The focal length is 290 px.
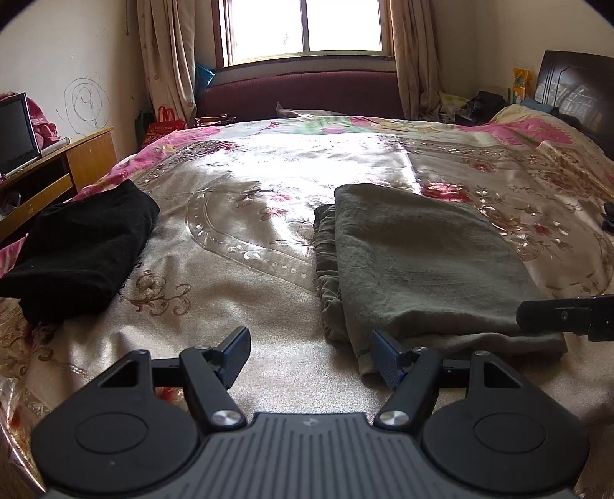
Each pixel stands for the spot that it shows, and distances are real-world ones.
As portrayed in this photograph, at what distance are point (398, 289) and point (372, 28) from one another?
8.580ft

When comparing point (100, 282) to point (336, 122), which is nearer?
point (100, 282)

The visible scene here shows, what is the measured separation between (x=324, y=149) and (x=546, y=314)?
2.033ft

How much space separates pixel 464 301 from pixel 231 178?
41.4 cm

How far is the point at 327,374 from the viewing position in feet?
0.581

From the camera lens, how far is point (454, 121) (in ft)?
5.478

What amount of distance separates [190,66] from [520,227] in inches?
96.72

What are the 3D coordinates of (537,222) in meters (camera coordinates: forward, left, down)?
(0.351, -0.370, -0.071)

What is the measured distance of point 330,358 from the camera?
0.621 ft

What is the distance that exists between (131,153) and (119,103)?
47.2 cm

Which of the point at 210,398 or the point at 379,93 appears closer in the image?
the point at 210,398

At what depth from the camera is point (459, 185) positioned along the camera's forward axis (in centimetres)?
46.6

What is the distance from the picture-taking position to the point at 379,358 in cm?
12.6

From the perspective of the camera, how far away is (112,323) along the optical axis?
0.745 ft

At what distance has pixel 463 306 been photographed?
7.31 inches

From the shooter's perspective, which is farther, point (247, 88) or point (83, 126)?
point (247, 88)

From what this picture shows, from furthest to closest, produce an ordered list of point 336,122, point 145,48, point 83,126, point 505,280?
point 145,48, point 83,126, point 336,122, point 505,280

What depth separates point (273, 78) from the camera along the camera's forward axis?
185.9 centimetres

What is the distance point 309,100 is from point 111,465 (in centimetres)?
229.8

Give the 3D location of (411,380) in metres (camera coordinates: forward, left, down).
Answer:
(0.074, -0.029, 0.033)

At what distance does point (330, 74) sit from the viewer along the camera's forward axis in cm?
182.6

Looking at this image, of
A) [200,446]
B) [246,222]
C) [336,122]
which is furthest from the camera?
[336,122]

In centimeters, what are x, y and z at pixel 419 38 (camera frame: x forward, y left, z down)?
(153.2, -83.8, -172.6)
